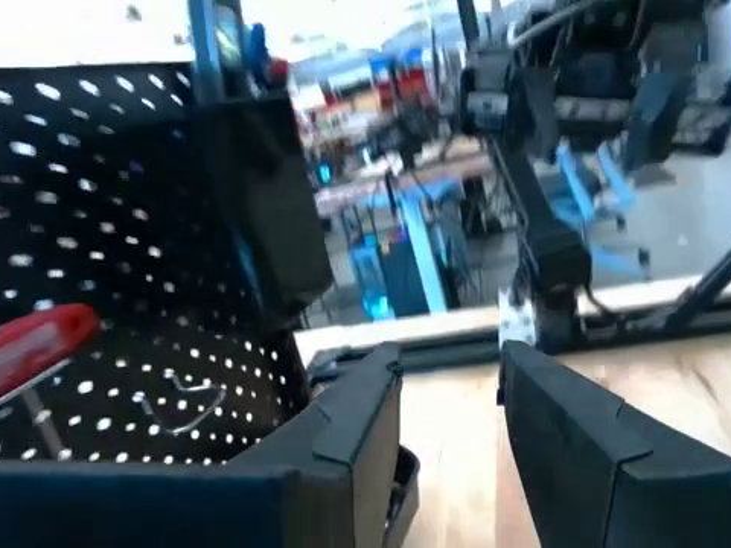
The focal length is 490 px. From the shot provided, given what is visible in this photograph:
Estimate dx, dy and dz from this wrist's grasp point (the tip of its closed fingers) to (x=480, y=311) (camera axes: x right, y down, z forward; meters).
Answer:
(0.177, 0.044, 0.723)

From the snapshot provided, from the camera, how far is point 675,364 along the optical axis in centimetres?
54.5

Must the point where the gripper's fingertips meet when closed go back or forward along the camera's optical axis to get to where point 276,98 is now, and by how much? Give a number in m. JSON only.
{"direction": "forward", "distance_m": 0.206}

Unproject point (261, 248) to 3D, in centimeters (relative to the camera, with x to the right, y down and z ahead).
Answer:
(-6.6, -1.6, 32.7)

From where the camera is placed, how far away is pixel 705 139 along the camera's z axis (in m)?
0.304

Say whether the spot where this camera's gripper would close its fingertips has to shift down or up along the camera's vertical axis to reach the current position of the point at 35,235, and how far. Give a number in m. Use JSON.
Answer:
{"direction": "up", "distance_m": 0.040}

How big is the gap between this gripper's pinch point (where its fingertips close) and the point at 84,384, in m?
0.258

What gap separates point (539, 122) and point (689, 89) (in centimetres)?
9.3

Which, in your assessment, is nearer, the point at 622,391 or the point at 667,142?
the point at 667,142

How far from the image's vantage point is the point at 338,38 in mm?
3491

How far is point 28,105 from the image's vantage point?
28.2 centimetres

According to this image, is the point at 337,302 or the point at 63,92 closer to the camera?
the point at 63,92

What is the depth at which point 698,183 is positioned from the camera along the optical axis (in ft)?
11.137

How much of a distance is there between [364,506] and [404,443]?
1.747 ft

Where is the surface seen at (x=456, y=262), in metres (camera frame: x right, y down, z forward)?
(0.518, -0.065, 2.774)

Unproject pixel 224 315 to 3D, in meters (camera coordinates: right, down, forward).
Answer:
(-0.103, 0.031, 0.377)

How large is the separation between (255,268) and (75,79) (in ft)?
0.484

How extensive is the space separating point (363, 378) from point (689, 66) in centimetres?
32.0

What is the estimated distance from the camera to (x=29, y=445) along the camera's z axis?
0.265 meters

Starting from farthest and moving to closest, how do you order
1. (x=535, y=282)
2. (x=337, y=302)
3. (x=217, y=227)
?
(x=337, y=302)
(x=535, y=282)
(x=217, y=227)

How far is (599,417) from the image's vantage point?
2.62 inches

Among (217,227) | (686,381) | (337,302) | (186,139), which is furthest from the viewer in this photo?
(337,302)

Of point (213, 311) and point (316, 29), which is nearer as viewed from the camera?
point (213, 311)

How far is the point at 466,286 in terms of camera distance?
292.7cm

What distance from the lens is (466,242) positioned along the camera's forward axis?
11.065 ft

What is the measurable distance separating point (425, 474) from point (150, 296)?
0.335m

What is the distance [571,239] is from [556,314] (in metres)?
0.104
